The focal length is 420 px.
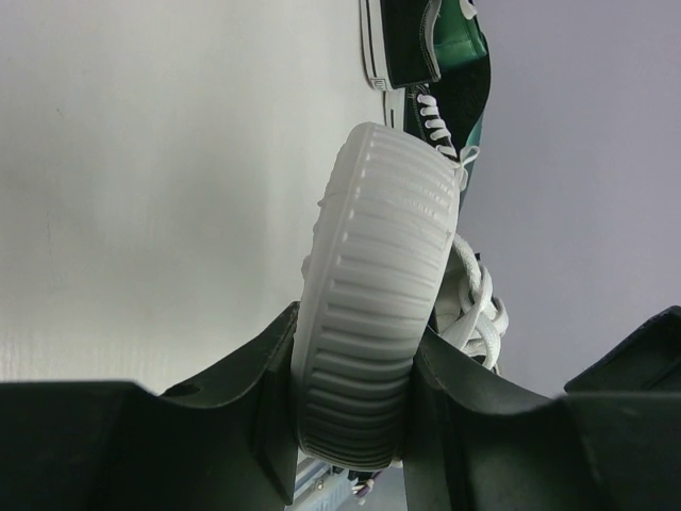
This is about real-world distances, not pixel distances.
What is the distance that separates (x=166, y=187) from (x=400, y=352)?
0.656 feet

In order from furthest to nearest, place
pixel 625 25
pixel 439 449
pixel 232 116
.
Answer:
pixel 625 25 → pixel 232 116 → pixel 439 449

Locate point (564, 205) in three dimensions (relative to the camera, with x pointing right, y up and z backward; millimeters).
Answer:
(381, 87, -719)

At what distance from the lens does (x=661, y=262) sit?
2.175ft

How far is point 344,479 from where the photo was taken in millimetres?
486

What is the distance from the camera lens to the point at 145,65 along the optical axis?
0.224m

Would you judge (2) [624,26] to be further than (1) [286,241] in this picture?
Yes

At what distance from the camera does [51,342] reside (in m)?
0.191

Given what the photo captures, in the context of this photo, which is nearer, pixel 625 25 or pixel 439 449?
pixel 439 449

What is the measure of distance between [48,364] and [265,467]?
0.167m

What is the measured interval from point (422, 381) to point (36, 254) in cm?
18.5

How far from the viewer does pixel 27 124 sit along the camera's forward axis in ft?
0.577

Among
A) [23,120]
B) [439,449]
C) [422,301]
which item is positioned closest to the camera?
[439,449]

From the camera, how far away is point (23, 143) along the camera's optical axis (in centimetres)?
17.6

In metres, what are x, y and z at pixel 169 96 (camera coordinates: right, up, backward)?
(-0.102, 0.093, -0.239)

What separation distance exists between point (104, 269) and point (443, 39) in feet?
1.665

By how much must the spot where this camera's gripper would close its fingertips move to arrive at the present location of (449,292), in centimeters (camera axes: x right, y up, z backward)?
(3.6, 0.6, 0.0)

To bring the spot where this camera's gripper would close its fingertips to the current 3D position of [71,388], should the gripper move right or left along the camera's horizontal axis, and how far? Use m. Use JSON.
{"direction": "left", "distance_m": 0.024}

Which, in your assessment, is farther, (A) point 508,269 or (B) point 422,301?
(A) point 508,269

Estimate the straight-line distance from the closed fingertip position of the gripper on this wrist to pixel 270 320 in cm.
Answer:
20.6

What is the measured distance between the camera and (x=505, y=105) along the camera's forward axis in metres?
0.760

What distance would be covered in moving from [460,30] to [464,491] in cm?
58.8

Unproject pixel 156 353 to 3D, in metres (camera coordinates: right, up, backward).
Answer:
(-0.112, -0.058, -0.244)

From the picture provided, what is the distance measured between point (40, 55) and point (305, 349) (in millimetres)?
186

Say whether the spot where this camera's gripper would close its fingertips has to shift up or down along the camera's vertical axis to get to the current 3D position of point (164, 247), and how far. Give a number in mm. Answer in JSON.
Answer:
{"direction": "up", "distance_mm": 24}

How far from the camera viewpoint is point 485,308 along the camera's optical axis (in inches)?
5.98

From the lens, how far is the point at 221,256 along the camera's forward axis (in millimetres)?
287
